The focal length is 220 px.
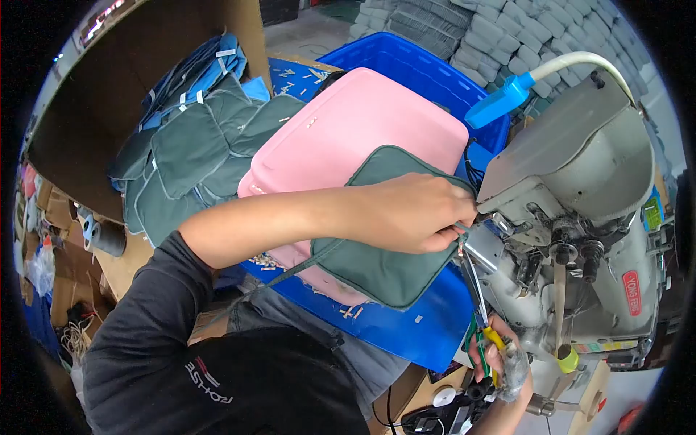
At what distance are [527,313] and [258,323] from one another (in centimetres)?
51.5

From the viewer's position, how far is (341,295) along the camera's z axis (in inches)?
13.30

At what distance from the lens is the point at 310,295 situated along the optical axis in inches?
15.10

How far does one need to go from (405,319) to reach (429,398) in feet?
1.559

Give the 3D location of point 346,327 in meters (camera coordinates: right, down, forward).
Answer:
(-0.015, 0.180, 0.372)

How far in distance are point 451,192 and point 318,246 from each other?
0.173 metres

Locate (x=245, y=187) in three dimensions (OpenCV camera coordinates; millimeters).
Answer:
(-163, -59, 304)

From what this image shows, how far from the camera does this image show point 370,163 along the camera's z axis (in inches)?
11.76

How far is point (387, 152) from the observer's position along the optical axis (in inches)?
12.23

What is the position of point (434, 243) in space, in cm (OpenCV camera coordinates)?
(8.3, 1.7, 22.0)

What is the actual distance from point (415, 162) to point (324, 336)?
1.262 feet

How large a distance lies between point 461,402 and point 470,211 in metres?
0.767

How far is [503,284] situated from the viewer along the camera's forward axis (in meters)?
0.267

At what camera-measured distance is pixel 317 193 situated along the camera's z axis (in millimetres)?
206

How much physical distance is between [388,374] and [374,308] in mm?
234

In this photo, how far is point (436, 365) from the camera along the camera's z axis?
36.0 cm

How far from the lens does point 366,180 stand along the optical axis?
11.24 inches

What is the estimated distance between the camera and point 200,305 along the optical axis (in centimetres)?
21.0
